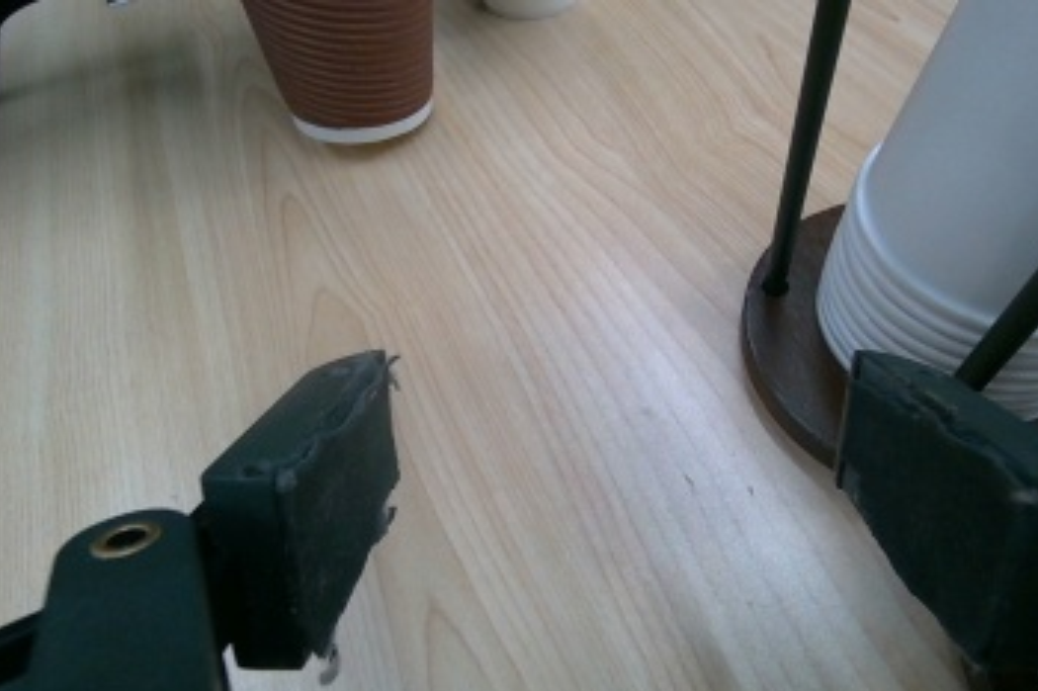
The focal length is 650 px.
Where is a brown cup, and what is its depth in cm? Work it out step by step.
Pixel: (345, 48)
Edge pixels: (274, 71), (431, 71)
Size in pixels = 431 − 274 = 157 px
Actual size ≈ 6.2 cm
Distance from the camera = focal length × actual size / size in pixels = 650 × 6.2 / 157 = 25.7 cm
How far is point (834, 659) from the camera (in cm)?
15.9
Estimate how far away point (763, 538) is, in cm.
17.7
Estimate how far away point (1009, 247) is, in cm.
12.7
